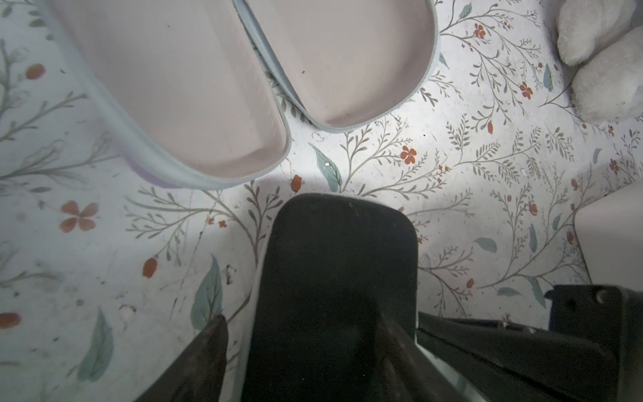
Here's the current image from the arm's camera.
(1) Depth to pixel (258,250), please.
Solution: around 0.115 meters
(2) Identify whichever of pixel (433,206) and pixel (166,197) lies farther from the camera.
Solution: pixel (433,206)
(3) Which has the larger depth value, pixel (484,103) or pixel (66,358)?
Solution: pixel (484,103)
